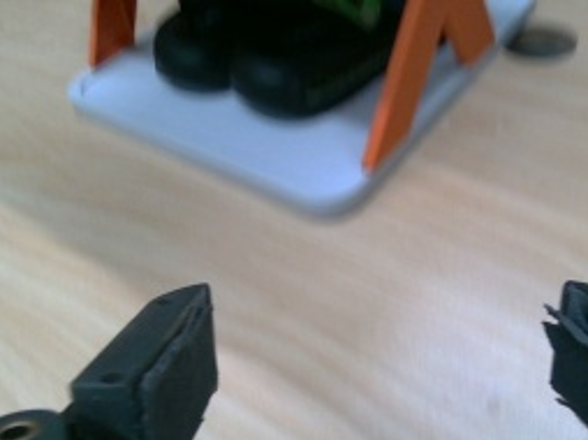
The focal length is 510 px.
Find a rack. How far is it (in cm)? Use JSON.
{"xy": [292, 163], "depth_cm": 27.3}
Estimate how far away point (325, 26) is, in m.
0.298
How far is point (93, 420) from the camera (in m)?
0.066
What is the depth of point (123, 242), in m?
0.268
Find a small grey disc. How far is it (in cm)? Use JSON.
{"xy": [542, 42], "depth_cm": 33.2}
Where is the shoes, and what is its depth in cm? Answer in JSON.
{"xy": [281, 59], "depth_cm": 28.2}
